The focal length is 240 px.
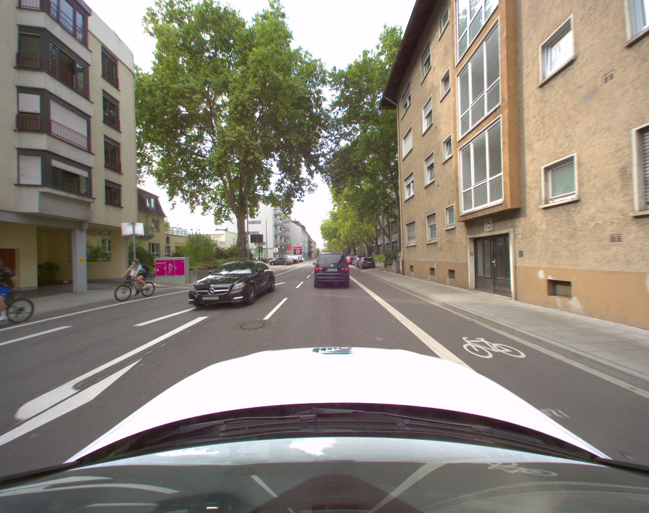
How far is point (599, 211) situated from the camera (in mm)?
4779

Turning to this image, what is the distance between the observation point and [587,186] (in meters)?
4.99

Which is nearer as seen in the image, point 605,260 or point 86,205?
point 605,260

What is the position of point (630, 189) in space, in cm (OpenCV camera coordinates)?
(535, -115, 431)

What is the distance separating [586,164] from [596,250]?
175 cm

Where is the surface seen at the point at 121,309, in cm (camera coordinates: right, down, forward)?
(-693, 180, 810)

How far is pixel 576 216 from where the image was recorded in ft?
17.2

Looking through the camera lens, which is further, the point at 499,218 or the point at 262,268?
the point at 262,268

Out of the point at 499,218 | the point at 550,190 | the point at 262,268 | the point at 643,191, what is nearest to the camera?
the point at 643,191

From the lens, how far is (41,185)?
34.5 ft

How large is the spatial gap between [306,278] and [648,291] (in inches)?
583

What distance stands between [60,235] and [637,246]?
27.3 meters

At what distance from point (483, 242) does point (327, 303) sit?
6.33 m

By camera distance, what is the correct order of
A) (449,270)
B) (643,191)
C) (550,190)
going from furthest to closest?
1. (449,270)
2. (550,190)
3. (643,191)

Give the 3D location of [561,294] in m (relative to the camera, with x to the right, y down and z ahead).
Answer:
(5.51, 0.92, 5.76)

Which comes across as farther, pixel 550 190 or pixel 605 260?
pixel 550 190

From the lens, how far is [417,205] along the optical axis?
14.1 metres

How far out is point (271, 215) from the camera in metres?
64.7

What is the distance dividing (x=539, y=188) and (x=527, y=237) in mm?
1255

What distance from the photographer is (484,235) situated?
8.18 metres

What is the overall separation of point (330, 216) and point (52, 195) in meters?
46.7

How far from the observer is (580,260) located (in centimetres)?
519

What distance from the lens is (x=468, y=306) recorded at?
6335mm
